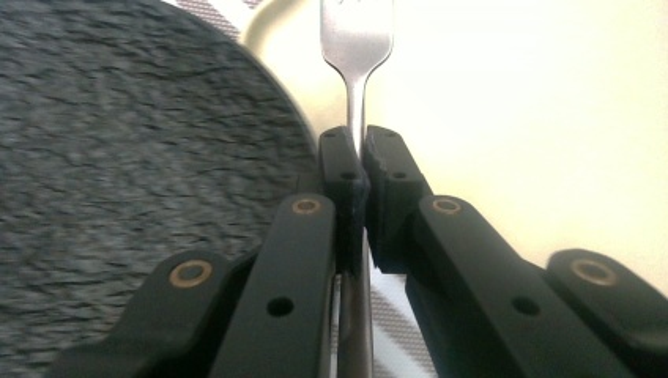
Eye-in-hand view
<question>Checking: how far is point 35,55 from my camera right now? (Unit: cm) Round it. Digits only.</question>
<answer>14</answer>
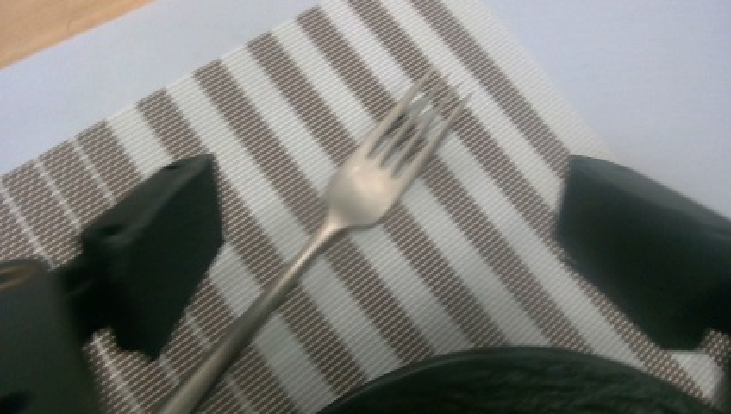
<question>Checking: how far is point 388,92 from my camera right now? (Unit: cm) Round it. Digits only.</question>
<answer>14</answer>
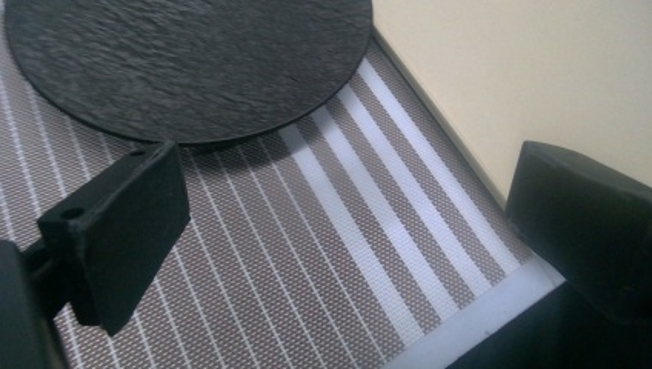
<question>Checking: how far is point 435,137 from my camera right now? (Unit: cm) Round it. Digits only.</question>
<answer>21</answer>
